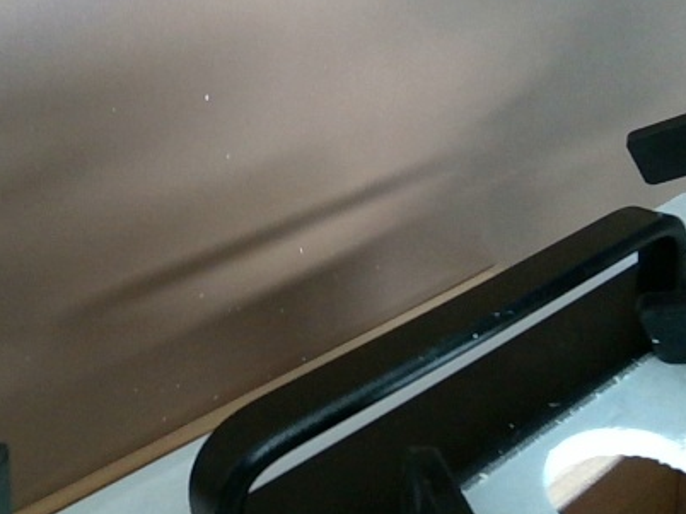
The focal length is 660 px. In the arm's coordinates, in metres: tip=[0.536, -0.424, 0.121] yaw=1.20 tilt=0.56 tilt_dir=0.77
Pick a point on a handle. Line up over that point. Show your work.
Handle: pixel (430, 357)
Where the gripper would land: (206, 460)
Offset right in the picture: about 0.053 m
Offset up in the picture: about 0.024 m
Picture right, in the arm's axes = (cos(yaw), sin(yaw)) = (cos(1.20), sin(1.20)) = (0.362, 0.932)
Picture up, in the arm's axes = (-sin(yaw), cos(yaw)) = (-0.932, 0.362)
Move = offset right * picture right + offset up * picture up = 0.053 * (0.362, 0.932) + 0.024 * (-0.932, 0.362) = (-0.003, 0.058) m
Goal = tip + move = (0.536, -0.424) + (-0.003, 0.058) = (0.533, -0.366) m
Distance to move = sqrt((-0.003)^2 + 0.058^2) = 0.058 m
Lined up to begin with (within 0.02 m)? 0.058 >= 0.02, so no
